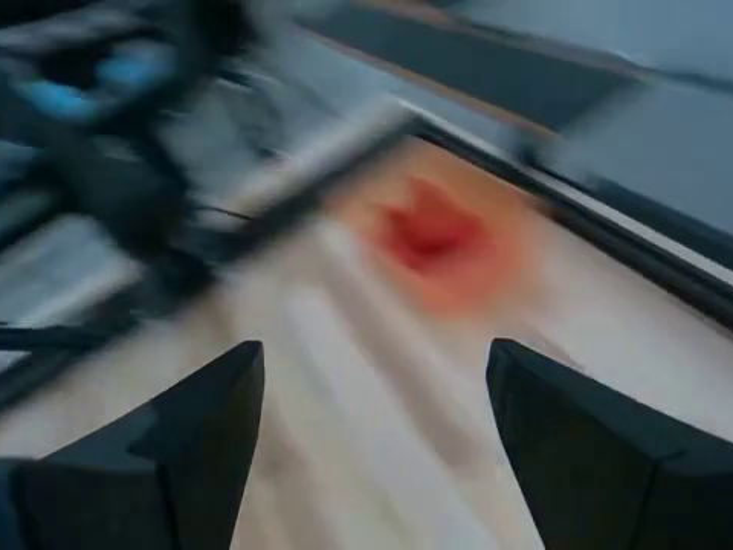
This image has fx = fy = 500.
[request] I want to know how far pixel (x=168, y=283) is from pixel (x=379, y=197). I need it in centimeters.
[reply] 28.4
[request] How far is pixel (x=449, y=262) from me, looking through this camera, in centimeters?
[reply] 50.6
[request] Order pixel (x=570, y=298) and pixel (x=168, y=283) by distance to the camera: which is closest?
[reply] pixel (x=570, y=298)
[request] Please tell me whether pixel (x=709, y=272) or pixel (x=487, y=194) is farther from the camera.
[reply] pixel (x=487, y=194)
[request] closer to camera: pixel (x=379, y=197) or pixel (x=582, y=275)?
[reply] pixel (x=582, y=275)
